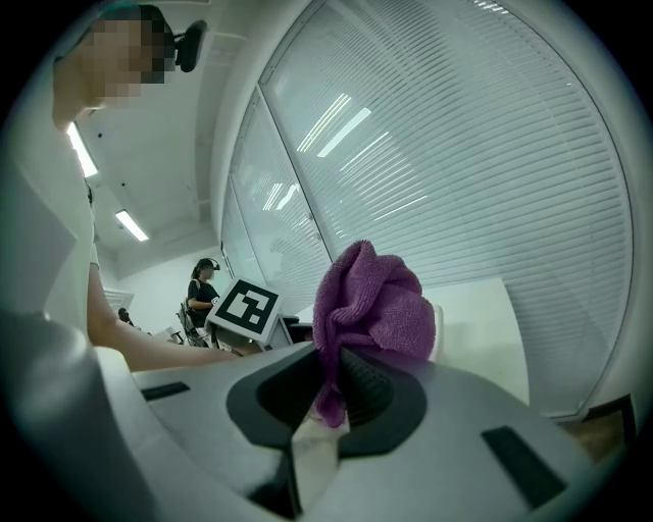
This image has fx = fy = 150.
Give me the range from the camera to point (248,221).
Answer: From the lens, point (248,221) is about 145.0 centimeters away.
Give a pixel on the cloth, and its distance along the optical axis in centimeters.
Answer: (371,307), 9.6 centimeters
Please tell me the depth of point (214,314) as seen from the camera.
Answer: The z-distance from the camera to point (214,314) is 13.4 centimeters.
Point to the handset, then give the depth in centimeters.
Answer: I can't spot any handset.
